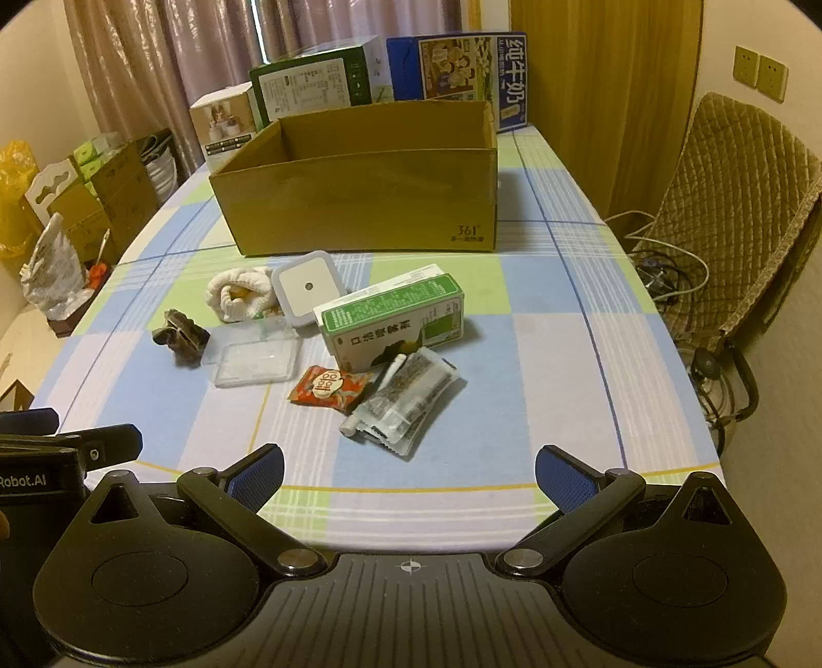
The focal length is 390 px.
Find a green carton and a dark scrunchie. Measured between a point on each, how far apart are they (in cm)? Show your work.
Green carton: at (395, 320), depth ≈ 30.5 cm
Dark scrunchie: at (181, 334), depth ≈ 33.4 cm
Gap across the image ≈ 21.6 cm
Depth gap = 33.4 - 30.5 = 2.9 cm
Total distance = √(gap across the image² + depth gap²) = √(21.6² + 2.9²) = 21.8 cm
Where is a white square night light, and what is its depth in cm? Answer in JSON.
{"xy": [307, 287], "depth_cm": 36.1}
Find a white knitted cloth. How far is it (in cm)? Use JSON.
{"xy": [237, 293], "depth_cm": 37.4}
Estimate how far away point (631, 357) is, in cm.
31.4
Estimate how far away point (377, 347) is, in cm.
31.8
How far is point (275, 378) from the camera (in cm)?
33.5
